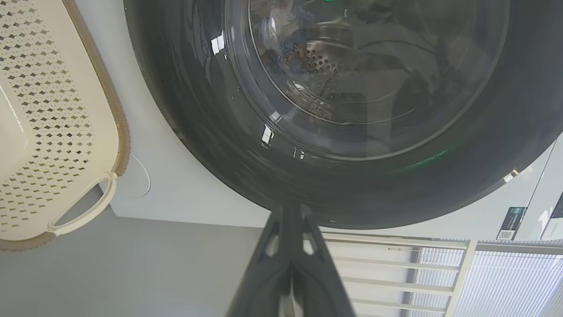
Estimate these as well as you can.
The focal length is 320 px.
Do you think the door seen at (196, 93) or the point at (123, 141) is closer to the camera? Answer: The door seen at (196, 93)
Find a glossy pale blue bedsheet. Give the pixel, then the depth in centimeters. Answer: No glossy pale blue bedsheet in view, so I can't say.
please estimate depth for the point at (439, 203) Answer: Approx. 36.5 cm
